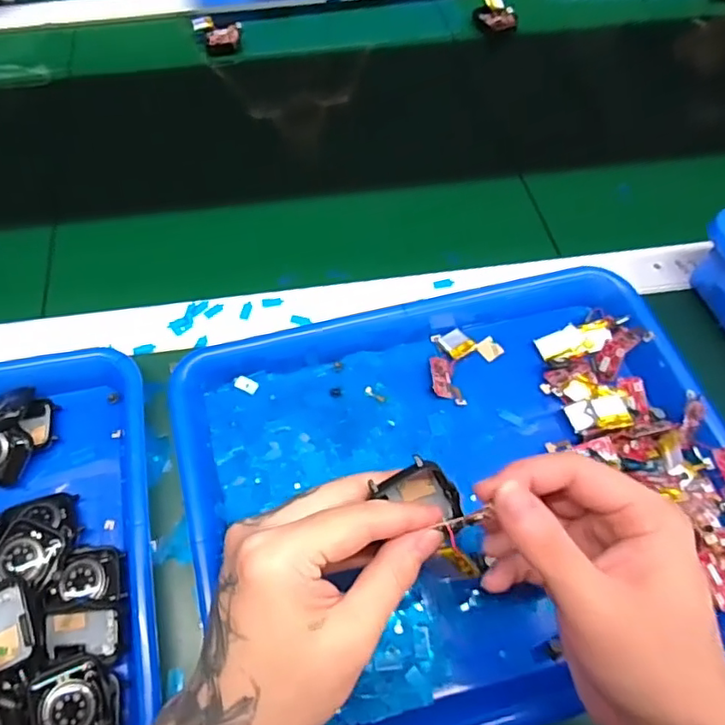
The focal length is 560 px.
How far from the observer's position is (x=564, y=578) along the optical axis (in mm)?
237

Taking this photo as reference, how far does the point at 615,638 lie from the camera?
231 millimetres

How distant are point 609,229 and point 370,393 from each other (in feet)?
5.449

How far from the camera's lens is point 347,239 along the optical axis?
5.842 ft

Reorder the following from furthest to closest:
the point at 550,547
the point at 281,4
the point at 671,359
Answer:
the point at 281,4
the point at 671,359
the point at 550,547

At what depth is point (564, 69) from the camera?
1620 mm

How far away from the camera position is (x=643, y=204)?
5.544ft

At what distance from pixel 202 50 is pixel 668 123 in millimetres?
1344

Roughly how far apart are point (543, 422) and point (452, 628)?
0.144m

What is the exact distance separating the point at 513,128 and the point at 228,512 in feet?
5.768

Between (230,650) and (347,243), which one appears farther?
(347,243)

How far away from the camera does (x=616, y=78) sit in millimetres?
1533

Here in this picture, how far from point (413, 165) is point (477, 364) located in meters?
1.734

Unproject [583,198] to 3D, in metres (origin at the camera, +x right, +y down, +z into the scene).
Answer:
(0.662, -0.506, 1.817)

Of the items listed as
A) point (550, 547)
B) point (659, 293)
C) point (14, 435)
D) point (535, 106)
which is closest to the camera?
point (550, 547)

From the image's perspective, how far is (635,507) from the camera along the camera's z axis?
253mm

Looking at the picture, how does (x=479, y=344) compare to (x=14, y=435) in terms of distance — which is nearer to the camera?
(x=14, y=435)

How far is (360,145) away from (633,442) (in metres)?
1.772

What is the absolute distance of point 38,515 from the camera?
31.1 cm

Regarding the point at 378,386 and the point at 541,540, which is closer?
the point at 541,540

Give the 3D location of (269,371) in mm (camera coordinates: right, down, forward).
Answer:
(-67, 6, 388)

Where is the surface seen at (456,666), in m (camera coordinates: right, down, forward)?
(0.049, 0.168, 0.323)

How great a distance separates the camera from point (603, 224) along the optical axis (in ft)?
5.978
